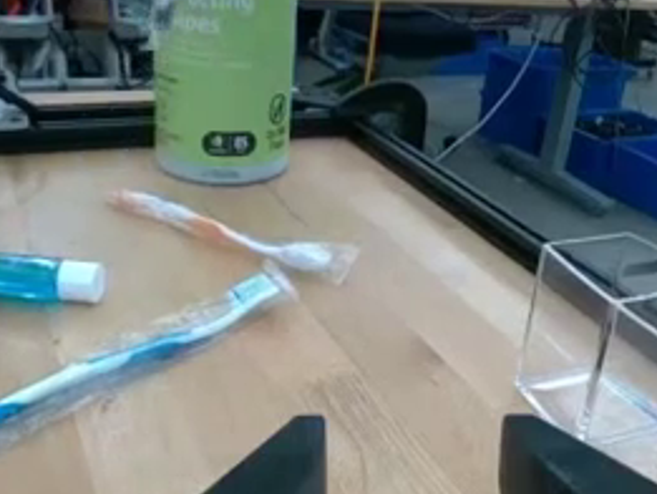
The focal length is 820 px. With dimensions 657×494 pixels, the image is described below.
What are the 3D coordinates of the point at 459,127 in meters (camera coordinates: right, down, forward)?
(0.559, -0.503, 3.527)

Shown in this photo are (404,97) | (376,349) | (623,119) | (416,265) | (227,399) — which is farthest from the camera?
(623,119)

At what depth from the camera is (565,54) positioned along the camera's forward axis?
2996 mm

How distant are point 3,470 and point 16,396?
0.142ft

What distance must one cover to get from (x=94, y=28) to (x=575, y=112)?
1.757 m

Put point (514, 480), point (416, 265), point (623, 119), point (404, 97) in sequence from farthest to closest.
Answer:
point (623, 119), point (404, 97), point (416, 265), point (514, 480)

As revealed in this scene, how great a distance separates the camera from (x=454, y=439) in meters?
0.369

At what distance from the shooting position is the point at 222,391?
38.9 cm

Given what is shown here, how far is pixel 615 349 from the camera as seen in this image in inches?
17.88

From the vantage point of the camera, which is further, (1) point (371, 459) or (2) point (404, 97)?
(2) point (404, 97)

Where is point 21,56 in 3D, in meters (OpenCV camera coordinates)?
(-0.806, -0.496, 2.190)

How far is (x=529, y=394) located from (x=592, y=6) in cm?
247.0

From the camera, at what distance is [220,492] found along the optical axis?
0.079 m

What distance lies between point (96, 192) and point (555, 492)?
567 millimetres

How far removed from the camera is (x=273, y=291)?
1.523ft

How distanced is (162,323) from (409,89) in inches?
16.82

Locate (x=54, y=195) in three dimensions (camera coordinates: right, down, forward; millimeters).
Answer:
(-199, -37, 600)

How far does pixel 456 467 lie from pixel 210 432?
110mm

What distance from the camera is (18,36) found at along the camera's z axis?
7.007ft

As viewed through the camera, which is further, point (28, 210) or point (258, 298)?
point (28, 210)

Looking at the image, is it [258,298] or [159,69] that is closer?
[258,298]

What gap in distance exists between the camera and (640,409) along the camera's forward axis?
0.402 meters

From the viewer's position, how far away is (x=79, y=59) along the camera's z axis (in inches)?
91.71
